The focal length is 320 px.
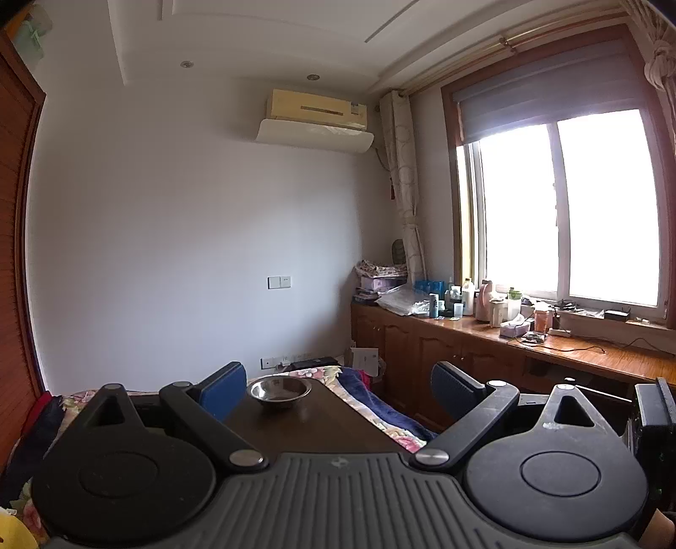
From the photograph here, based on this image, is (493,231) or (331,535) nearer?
(331,535)

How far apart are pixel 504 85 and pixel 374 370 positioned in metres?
2.104

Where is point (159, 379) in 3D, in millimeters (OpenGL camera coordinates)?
(-1241, -593, -1834)

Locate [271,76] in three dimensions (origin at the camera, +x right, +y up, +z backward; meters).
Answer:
(-0.508, 1.573, -1.844)

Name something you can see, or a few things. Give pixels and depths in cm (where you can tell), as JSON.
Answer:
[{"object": "cluttered counter", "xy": [485, 321], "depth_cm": 159.6}, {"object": "table", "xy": [321, 422], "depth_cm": 54.6}, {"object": "small bowl", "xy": [279, 390], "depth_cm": 63.6}, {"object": "floral quilt", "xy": [364, 409]}]

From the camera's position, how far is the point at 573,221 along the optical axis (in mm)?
1301

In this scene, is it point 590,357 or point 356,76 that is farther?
point 356,76

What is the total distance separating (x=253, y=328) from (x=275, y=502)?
7.114 ft

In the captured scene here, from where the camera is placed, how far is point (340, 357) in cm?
242.0

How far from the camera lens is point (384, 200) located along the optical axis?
2.485 meters

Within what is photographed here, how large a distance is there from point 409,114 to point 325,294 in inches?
59.66

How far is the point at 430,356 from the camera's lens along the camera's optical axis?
1708 millimetres

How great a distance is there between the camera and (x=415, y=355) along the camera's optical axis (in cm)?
182.0

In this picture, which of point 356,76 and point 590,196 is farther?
point 356,76

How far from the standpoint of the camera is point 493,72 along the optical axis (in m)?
1.427

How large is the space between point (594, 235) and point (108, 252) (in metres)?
2.833

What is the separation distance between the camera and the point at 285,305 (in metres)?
2.215

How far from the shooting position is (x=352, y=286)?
2.440 metres
